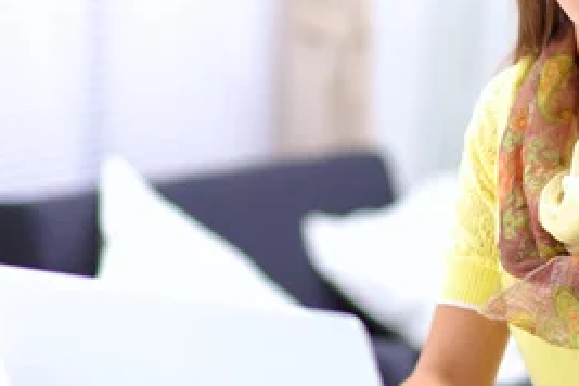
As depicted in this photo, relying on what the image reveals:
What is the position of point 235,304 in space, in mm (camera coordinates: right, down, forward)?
(-37, 75, 1338)

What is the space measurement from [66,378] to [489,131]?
0.59 meters

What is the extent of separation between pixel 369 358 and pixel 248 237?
7.87 ft

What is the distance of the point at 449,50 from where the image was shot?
15.3 ft

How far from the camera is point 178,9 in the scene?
407cm

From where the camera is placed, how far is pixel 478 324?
73.5 inches

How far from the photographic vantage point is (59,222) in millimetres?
3317

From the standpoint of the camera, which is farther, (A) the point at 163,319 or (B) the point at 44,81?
(B) the point at 44,81

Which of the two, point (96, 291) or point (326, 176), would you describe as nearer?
point (96, 291)

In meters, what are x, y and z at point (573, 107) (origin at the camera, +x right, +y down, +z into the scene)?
(0.27, -0.08, 1.85)

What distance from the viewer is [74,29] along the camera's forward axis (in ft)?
12.4

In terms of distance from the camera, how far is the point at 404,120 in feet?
15.3

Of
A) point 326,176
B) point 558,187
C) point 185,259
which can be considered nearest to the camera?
point 558,187

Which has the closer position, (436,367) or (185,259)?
(436,367)

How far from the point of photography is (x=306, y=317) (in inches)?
50.7

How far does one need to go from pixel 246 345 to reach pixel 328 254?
2.41 m

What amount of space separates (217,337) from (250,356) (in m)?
0.03

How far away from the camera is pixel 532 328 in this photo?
68.6 inches

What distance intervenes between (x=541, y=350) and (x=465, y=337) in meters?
0.09

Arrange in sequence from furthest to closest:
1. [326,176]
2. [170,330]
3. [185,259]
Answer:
[326,176]
[185,259]
[170,330]

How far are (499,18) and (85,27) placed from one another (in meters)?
1.28

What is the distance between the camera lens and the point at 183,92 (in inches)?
161

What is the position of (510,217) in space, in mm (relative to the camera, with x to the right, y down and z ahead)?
(203, 23, 1808)
